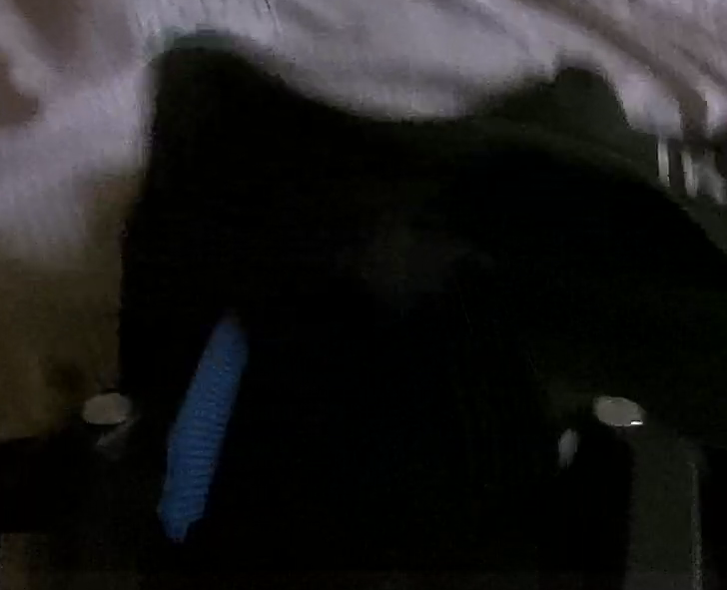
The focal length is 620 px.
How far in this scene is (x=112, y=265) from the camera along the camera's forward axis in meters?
0.163

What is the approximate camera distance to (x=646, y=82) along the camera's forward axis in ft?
0.871

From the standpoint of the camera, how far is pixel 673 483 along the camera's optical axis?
0.068 metres

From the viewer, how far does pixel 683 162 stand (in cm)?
22.3

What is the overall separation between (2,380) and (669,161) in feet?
0.789

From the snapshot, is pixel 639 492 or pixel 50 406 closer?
pixel 639 492

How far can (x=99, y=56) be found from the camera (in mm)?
195

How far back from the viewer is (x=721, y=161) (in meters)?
0.226

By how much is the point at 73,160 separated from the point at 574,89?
0.176 metres

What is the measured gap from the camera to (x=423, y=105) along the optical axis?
0.208m

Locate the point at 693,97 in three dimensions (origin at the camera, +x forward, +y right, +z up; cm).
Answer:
(25.8, 16.2, 8.8)

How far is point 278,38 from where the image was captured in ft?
0.706

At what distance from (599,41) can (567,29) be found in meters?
0.018

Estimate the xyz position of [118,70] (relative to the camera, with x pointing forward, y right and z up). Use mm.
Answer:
(177, -79, 69)

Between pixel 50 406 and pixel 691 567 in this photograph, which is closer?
pixel 691 567

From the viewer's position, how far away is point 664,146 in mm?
227

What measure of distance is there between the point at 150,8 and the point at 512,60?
154 mm

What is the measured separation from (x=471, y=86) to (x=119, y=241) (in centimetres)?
13.6

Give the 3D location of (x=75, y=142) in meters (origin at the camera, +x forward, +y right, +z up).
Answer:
(0.160, -0.083, 0.041)

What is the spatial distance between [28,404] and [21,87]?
3.84 inches
